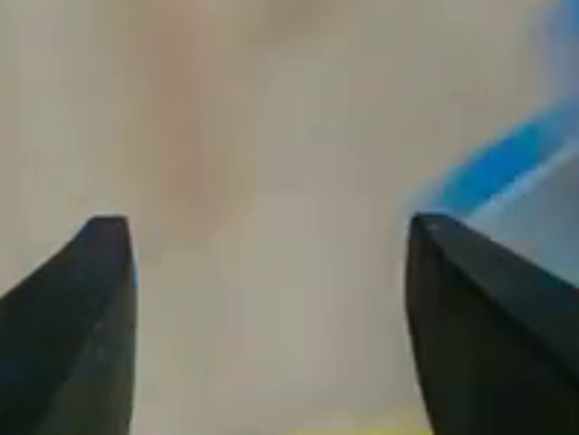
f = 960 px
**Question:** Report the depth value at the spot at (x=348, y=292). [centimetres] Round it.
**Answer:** approximately 25 centimetres

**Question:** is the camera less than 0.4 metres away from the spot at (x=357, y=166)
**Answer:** yes

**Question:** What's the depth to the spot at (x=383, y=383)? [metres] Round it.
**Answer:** approximately 0.24 metres

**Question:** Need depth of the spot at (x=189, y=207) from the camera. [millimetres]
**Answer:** approximately 268 millimetres

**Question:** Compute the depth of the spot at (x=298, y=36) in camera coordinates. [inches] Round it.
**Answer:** approximately 11 inches

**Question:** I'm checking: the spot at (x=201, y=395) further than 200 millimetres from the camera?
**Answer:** yes

